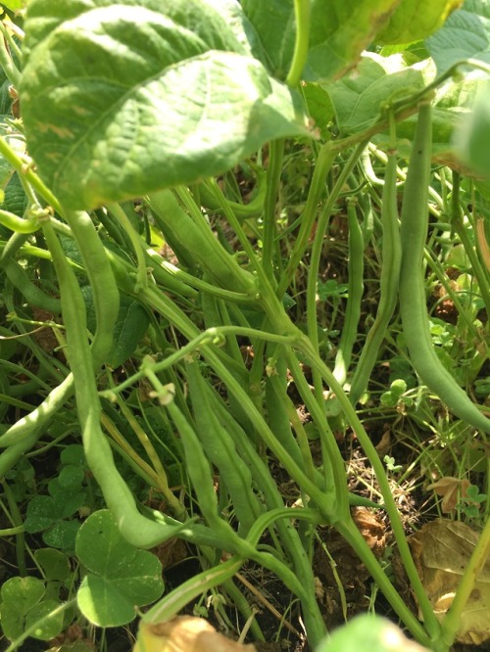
<question>What is the maximum extent of the broad green leaf at (114, 573)?
A. 27 mm
B. 81 mm
C. 47 mm
D. 15 mm</question>
<answer>C</answer>
<question>How wide is the long slender bean pod at (93, 411), so I know how far to open the claw, in mm? A rough figure will do.</question>
<answer>8 mm</answer>
<question>will need to grip the broad green leaf at (114, 573), how wide is it
A. 20 mm
B. 8 mm
C. 12 mm
D. 33 mm</question>
<answer>D</answer>
<question>the fallen dead leaf at (450, 491) how wide
A. 31 mm
B. 15 mm</question>
<answer>B</answer>
